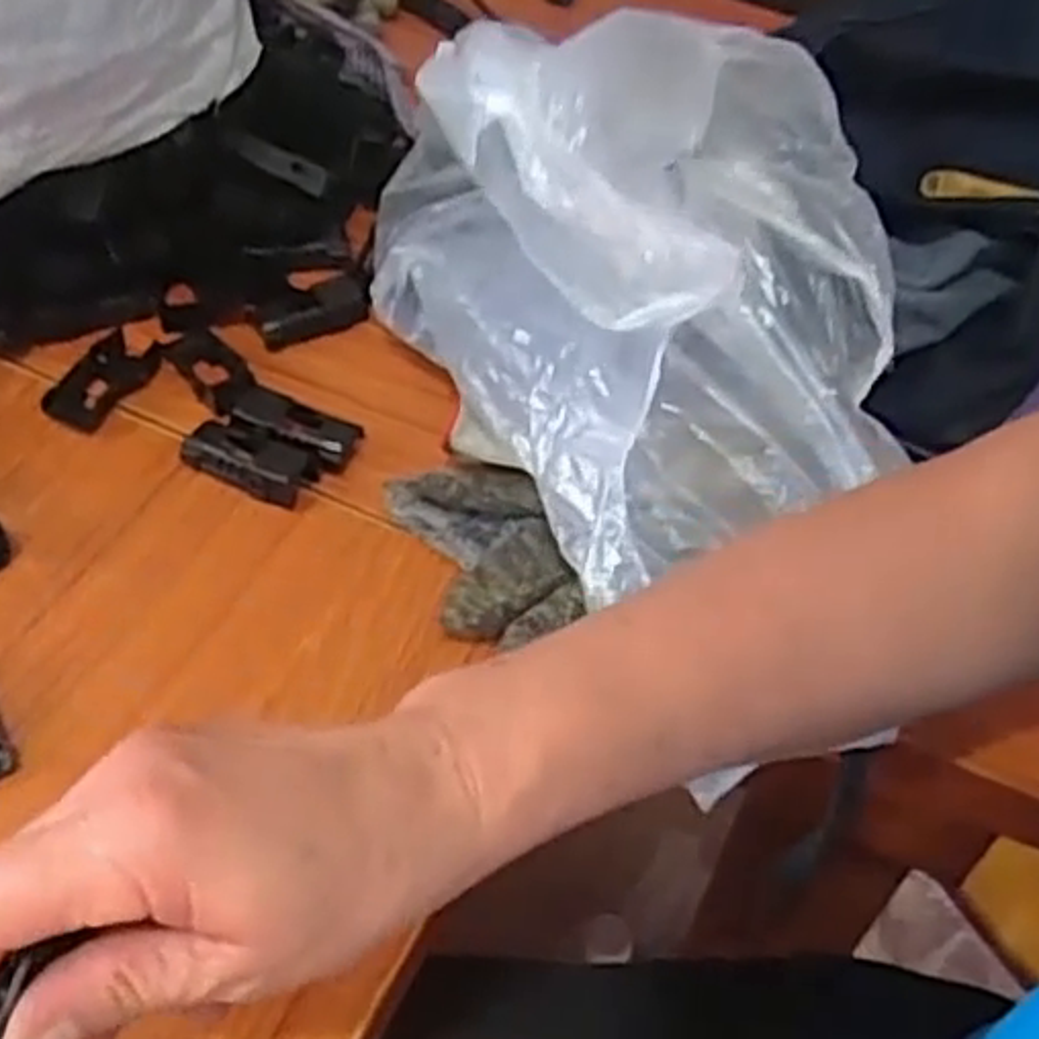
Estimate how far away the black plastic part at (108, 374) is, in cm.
54.1
